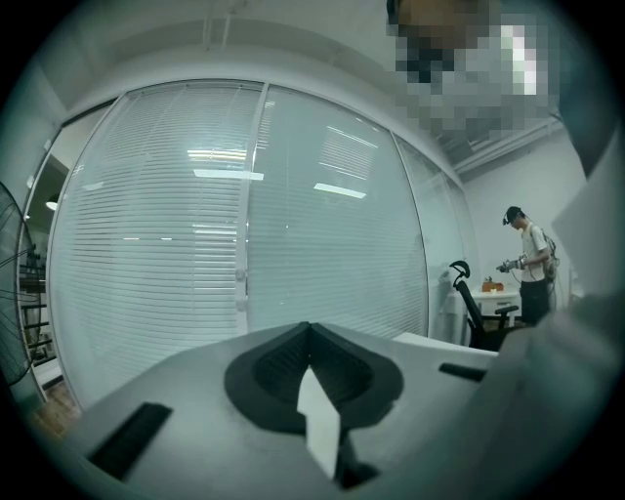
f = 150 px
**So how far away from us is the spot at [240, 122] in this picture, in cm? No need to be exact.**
49 centimetres

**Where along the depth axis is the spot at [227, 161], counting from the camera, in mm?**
458 millimetres

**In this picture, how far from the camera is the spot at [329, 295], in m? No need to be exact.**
0.55 metres

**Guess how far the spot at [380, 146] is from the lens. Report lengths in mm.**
846 millimetres

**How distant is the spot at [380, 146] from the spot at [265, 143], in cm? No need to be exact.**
79 centimetres

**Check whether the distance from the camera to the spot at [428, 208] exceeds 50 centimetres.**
yes

